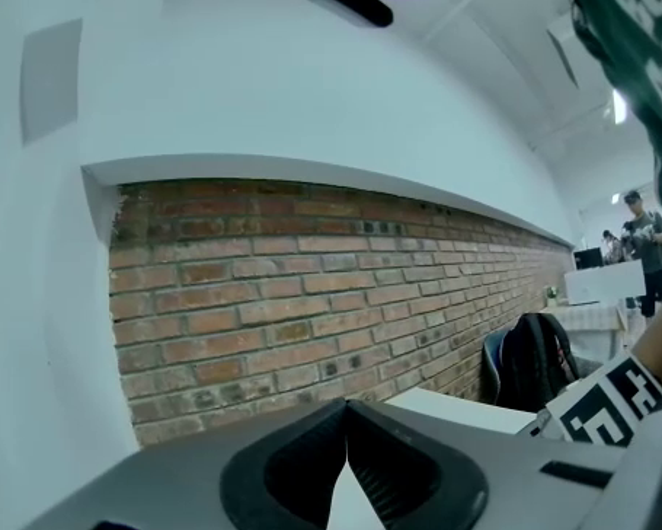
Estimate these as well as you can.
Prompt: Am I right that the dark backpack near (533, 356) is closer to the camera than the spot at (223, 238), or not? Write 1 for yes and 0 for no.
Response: 0

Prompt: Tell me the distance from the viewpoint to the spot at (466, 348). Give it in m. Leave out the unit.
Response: 0.821

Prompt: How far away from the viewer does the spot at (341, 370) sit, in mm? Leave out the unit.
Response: 564

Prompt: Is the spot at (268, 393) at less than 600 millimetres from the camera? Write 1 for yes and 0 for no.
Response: 1

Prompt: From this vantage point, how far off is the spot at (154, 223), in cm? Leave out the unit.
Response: 47.3

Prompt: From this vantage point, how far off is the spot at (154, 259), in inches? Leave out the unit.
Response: 17.8

